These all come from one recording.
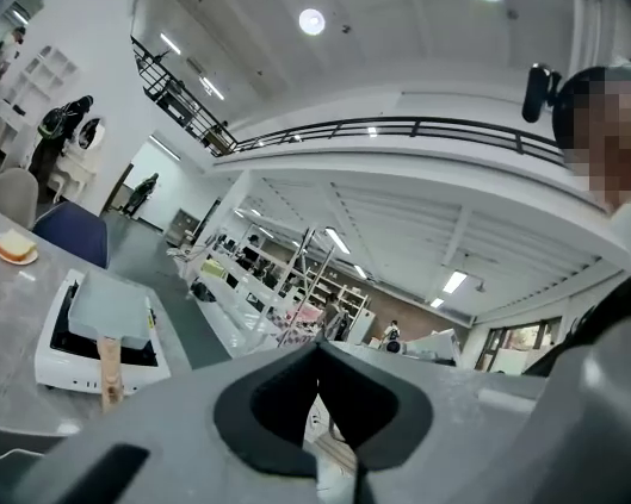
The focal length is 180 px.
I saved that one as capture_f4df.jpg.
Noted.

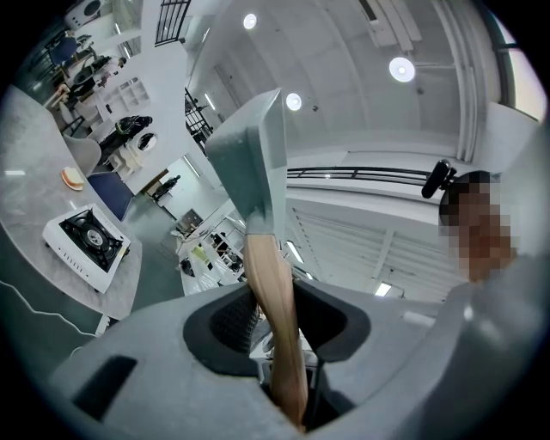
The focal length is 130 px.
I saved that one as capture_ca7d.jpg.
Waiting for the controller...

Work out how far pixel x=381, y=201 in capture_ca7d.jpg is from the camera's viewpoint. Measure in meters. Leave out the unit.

1.21

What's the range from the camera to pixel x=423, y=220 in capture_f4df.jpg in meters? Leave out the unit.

2.16

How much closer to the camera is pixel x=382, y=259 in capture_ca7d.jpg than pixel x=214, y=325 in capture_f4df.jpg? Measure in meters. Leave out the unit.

0.36

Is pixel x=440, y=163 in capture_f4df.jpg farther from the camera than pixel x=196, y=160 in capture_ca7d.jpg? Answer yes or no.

No

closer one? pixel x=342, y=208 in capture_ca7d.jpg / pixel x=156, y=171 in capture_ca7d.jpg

pixel x=342, y=208 in capture_ca7d.jpg

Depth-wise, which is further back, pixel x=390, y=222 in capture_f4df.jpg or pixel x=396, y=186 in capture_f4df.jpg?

pixel x=390, y=222 in capture_f4df.jpg

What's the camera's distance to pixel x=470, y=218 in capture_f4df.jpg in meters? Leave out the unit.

1.58

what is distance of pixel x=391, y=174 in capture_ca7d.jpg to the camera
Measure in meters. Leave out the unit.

1.59

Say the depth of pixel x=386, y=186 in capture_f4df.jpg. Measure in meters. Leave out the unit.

1.76

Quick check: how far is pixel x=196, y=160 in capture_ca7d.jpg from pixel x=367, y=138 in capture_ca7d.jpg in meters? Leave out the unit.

5.33

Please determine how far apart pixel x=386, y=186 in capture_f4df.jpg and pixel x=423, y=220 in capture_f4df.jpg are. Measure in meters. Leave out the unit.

0.82

